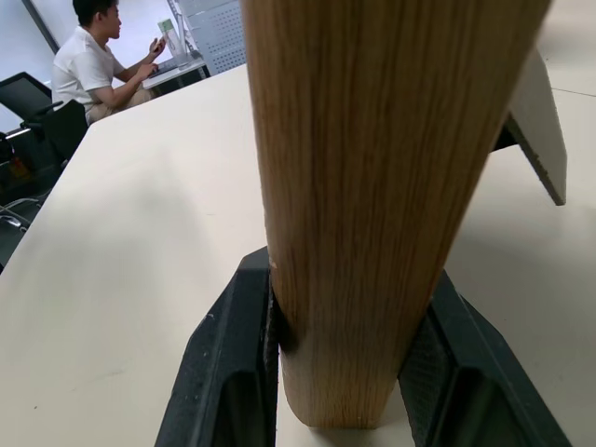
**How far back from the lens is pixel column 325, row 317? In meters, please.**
0.064 m

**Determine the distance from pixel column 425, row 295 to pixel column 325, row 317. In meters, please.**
0.017 m

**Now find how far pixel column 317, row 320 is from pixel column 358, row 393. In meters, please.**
0.032 m

